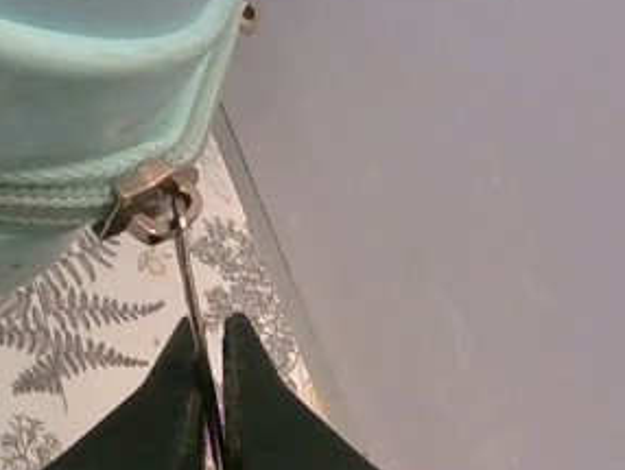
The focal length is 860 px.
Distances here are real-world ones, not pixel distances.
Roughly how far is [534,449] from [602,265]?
64 mm

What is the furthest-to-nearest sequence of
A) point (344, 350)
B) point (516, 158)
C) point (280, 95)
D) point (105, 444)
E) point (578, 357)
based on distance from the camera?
point (280, 95) > point (344, 350) > point (516, 158) > point (578, 357) > point (105, 444)

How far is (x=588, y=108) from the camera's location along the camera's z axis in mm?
295

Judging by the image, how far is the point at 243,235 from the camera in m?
0.346

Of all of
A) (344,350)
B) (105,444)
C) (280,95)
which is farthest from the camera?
(280,95)

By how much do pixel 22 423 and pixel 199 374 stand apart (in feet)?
0.437

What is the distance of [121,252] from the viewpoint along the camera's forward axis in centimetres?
28.8

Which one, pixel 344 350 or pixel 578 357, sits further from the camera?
pixel 344 350

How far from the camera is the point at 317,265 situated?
37.1 cm

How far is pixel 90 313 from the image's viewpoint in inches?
10.38

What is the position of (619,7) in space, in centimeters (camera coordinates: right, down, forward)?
(10.1, -7.5, 29.2)

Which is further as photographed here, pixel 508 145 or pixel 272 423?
pixel 508 145

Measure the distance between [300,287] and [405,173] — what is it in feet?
0.220

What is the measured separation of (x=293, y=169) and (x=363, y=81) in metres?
0.051

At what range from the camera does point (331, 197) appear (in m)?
0.373

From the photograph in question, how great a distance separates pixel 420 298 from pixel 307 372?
0.052m

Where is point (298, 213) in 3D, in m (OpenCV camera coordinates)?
(-0.007, -0.010, 0.385)

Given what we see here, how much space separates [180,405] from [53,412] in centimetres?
14.8

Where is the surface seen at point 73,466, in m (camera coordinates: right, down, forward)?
(-0.023, 0.022, 0.080)

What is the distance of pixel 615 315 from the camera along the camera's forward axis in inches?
10.94

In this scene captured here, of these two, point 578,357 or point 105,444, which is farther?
point 578,357

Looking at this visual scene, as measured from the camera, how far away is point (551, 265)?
0.296m

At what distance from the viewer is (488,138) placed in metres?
0.323
